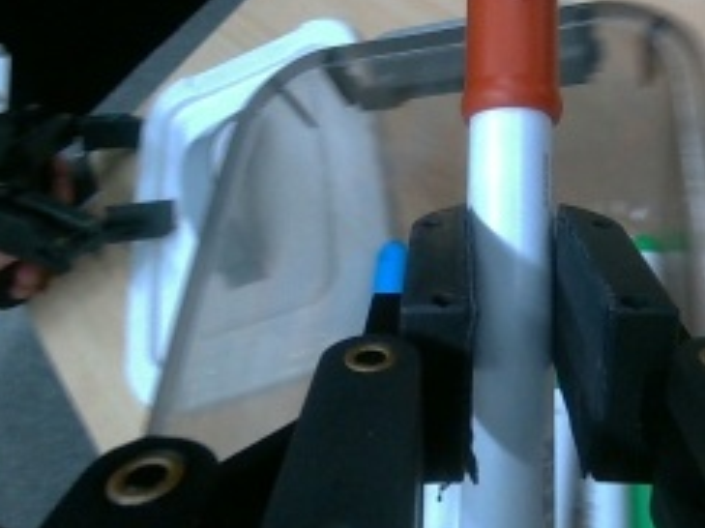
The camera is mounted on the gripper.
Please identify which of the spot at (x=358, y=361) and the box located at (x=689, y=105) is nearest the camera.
I'd say the spot at (x=358, y=361).
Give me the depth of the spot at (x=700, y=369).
That's 6.5 cm.
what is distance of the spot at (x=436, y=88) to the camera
The spot at (x=436, y=88) sits about 23.0 cm away.
